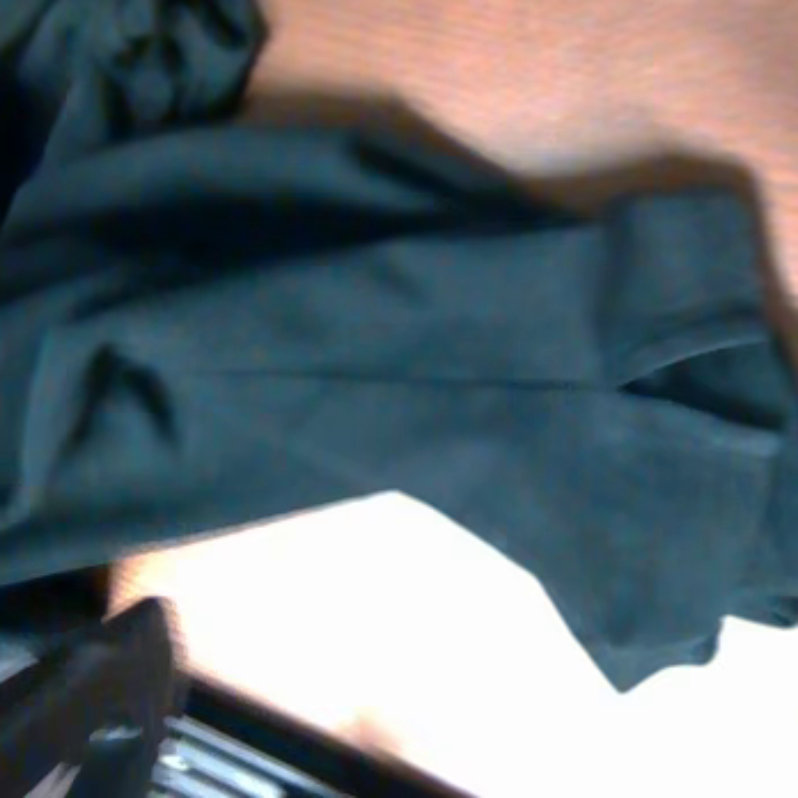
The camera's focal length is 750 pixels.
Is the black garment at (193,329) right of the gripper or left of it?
left

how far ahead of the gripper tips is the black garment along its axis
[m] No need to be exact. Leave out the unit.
0.16

